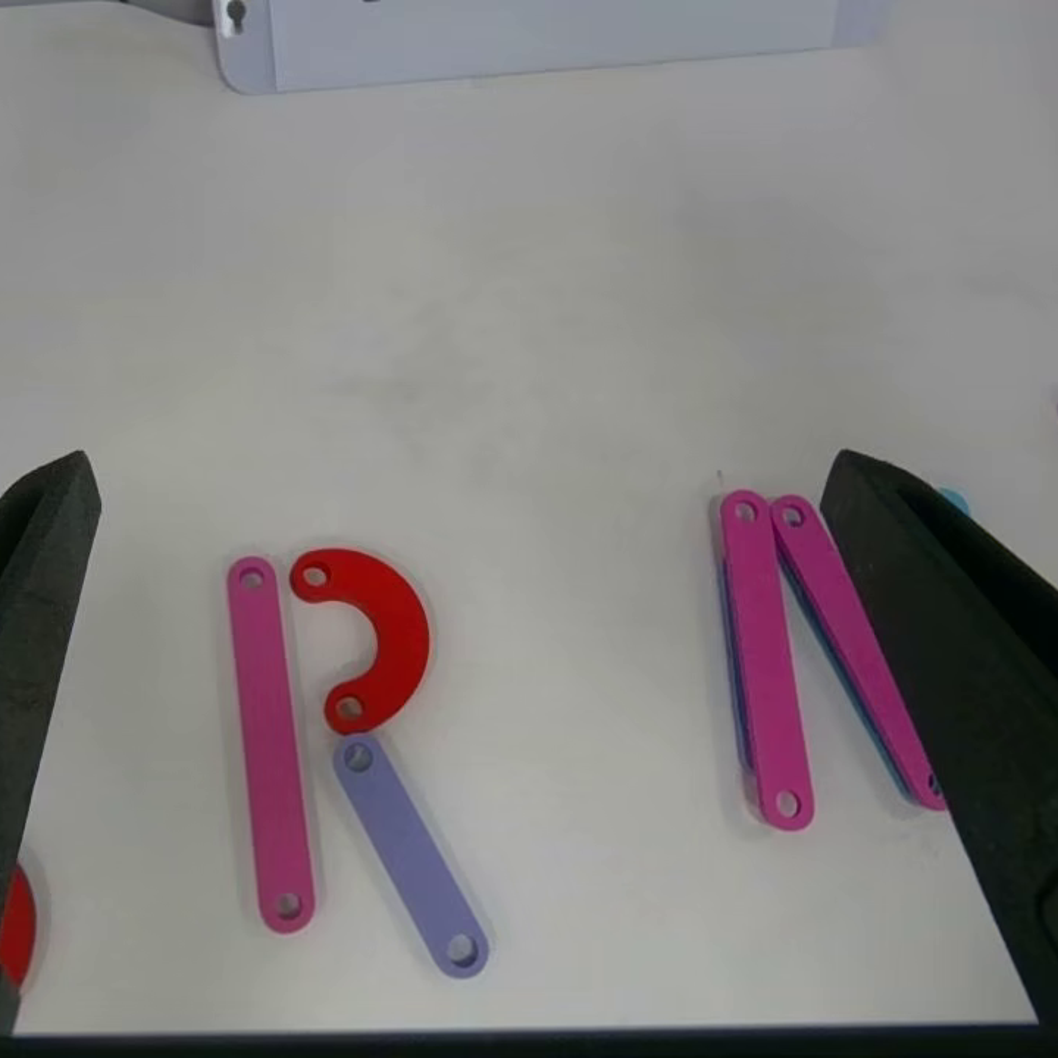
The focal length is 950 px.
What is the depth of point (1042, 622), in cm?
9.1
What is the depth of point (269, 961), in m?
0.306
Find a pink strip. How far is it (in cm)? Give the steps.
Location: (271, 742)
Edge pixels: (251, 555), (290, 934)
Apparent size = √((290 - 251)² + (934 - 555)²) = 381 px
True size ≈ 13.0 cm
Distance from the camera = focal length · true size / apparent size = 950 · 13.0 / 381 = 32.4 cm
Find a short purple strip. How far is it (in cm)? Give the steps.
Location: (407, 854)
Edge pixels: (345, 737), (475, 975)
Apparent size = √((475 - 345)² + (975 - 737)²) = 271 px
True size ≈ 8.8 cm
Distance from the camera = focal length · true size / apparent size = 950 · 8.8 / 271 = 30.8 cm
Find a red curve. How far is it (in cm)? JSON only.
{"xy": [407, 635], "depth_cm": 34.6}
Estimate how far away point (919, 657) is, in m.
0.103
